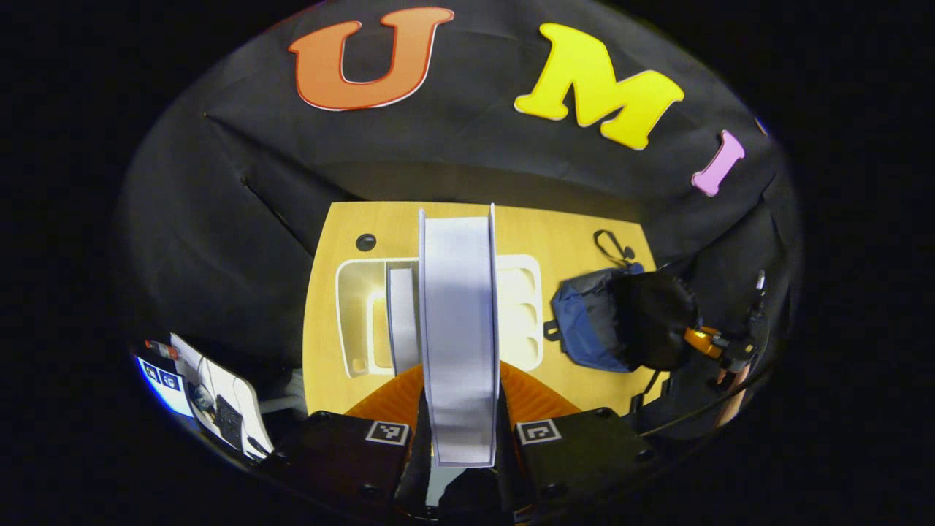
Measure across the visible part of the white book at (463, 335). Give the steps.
True size ≈ 3.8 cm
Endpoints: (421, 337), (497, 335)
Size in the image = √((497 - 421)² + (337 - 335)²) = 76 px
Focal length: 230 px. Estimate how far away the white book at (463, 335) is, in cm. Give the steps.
Distance = focal length × true size / size in the image = 230 × 3.8 / 76 = 11.5 cm
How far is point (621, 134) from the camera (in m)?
0.330
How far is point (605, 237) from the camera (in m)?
0.664
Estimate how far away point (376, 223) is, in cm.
56.3
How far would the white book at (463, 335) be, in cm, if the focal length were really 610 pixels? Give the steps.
Distance = focal length × true size / size in the image = 610 × 3.8 / 76 = 30.5 cm
